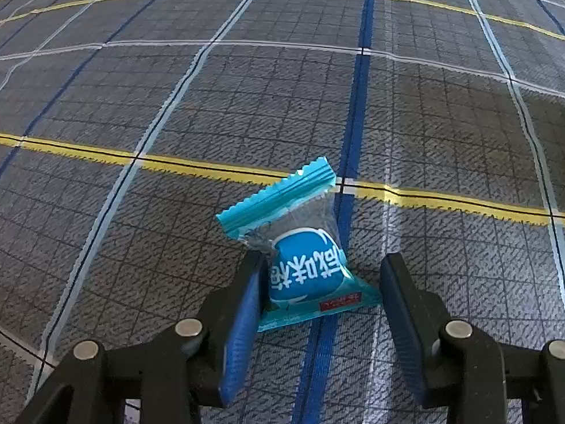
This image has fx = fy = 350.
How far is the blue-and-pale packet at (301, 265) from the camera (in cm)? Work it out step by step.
Real size ≈ 4.6 cm
Endpoints: (271, 184), (320, 315)
Apparent size = √((320 - 271)² + (315 - 184)²) = 140 px
Distance = focal length × real size / apparent size = 350 × 4.6 / 140 = 11.5 cm
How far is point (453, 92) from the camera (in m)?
0.20
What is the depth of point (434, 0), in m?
0.29
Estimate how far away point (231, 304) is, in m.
0.08
